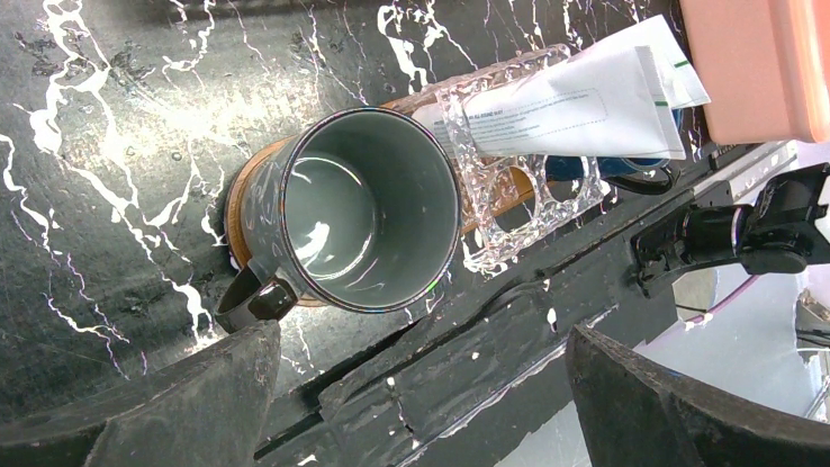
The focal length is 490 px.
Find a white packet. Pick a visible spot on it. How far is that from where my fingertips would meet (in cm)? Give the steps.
Where the fingertips would meet: at (420, 332), depth ≈ 14.9 cm
White packet: at (587, 109), depth ≈ 20.2 cm
Forward = object depth - fingertip depth = 20.2 - 14.9 = 5.3 cm
Right of the fingertips ≈ 6.9 cm
Down from the fingertips ≈ -8.6 cm
Distance = √(forward² + right² + down²) = √(5.3² + 6.9² + (-8.6)²) = 12.2 cm
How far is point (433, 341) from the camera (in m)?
0.376
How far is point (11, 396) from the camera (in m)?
0.236
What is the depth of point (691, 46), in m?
0.529
